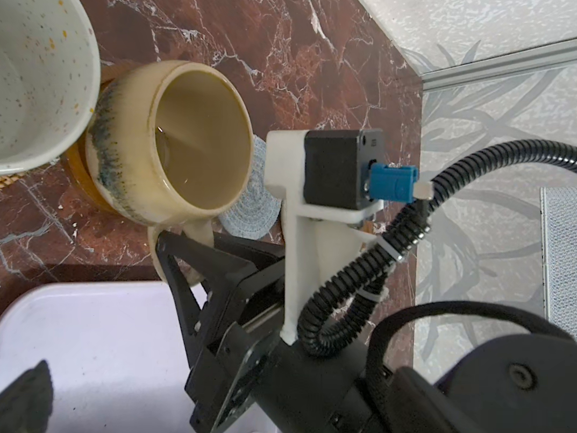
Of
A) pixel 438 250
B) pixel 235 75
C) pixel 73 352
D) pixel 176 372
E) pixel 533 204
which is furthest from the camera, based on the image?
pixel 438 250

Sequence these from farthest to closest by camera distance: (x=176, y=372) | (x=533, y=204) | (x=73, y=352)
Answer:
(x=533, y=204) → (x=176, y=372) → (x=73, y=352)

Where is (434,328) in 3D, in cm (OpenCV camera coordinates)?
(29.2, 21.4, 85.4)

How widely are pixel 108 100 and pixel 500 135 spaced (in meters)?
0.839

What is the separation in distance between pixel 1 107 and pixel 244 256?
0.167 m

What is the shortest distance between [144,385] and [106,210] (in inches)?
5.34

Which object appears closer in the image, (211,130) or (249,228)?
(211,130)

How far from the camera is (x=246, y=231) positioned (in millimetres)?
376

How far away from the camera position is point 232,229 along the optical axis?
35.9cm

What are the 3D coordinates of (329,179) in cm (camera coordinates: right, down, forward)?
(1.5, -1.5, 15.5)

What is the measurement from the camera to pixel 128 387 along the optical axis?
10.77 inches

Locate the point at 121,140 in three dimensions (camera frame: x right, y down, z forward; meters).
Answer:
(-0.094, -0.040, 0.188)

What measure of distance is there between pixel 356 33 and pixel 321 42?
4.65 inches

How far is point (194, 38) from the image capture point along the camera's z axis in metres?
0.318

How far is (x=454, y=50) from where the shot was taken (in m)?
0.815

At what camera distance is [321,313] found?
160 mm

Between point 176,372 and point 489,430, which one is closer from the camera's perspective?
point 489,430

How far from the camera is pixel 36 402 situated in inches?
3.22

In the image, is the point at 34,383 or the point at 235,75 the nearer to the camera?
the point at 34,383

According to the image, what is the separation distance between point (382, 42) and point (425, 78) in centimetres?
27.2

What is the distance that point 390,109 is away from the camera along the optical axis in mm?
703

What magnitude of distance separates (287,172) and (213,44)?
236 mm

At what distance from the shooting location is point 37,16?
149 millimetres
